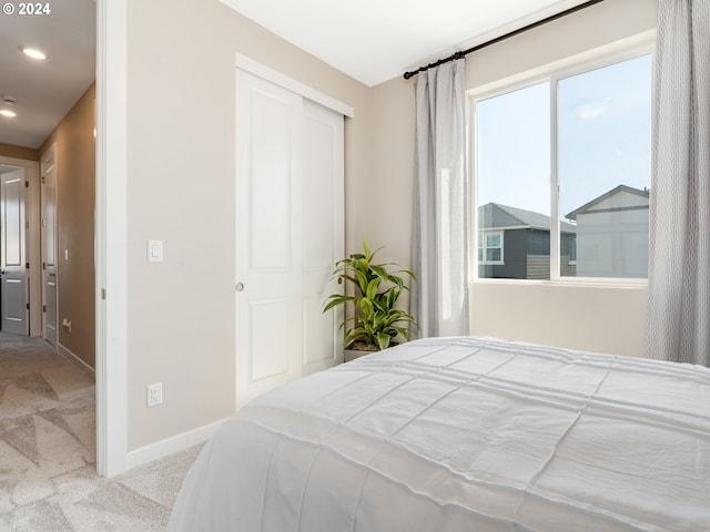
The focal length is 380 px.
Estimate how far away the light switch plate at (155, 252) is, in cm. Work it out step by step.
Endpoints: (155, 239), (155, 262)
Physical size ≈ 11.8 cm
Size in the image = 262 - 239 = 23 px
Depth = focal length * physical size / size in the image = 380 * 11.8 / 23 = 195.0 cm
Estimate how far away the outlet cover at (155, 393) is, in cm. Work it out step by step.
Endpoints: (154, 383), (154, 406)
Physical size ≈ 12.0 cm
Size in the image = 406 - 383 = 23 px
Depth = focal length * physical size / size in the image = 380 * 12.0 / 23 = 198.3 cm
